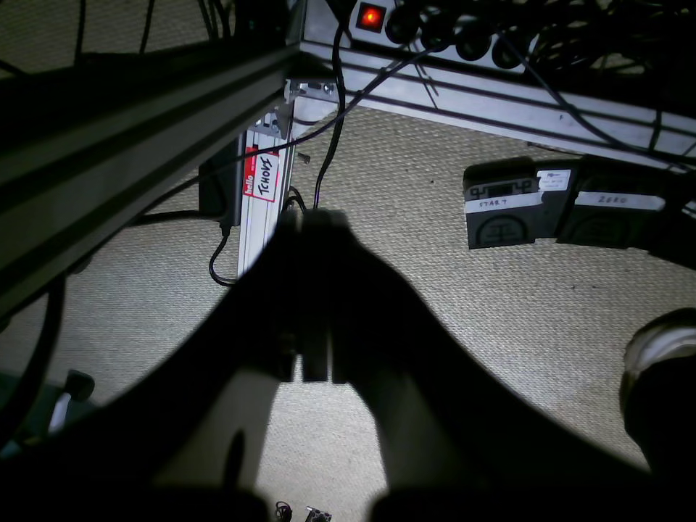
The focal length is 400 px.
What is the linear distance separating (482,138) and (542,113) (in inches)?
3.56

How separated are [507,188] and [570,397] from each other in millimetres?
462

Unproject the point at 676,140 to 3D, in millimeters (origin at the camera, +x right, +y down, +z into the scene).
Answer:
(335, -124, 425)

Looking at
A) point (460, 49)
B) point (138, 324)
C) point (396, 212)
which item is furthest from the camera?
point (138, 324)

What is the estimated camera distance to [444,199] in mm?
574

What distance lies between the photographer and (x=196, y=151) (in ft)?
0.888

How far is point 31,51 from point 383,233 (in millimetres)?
729

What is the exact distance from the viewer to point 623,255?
1.882ft

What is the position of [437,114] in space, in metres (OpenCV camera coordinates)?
(0.102, -0.169, 0.467)

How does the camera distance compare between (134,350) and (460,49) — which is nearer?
(460,49)

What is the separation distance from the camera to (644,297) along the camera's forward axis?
60.3 cm

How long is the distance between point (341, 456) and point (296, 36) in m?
0.948

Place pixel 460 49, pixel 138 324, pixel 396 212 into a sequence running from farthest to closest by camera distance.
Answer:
pixel 138 324, pixel 396 212, pixel 460 49

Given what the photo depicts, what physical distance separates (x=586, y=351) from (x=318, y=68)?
61.2 centimetres

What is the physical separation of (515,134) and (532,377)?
1.547 ft

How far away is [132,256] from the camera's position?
2.549 feet

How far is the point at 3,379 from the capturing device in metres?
1.110

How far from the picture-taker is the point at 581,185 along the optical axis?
493 mm

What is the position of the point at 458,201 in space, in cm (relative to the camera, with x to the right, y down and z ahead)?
(15.5, -8.4, 57.3)

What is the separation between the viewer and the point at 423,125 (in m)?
0.529

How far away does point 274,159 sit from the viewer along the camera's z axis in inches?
20.56

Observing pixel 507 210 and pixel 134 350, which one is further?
pixel 134 350
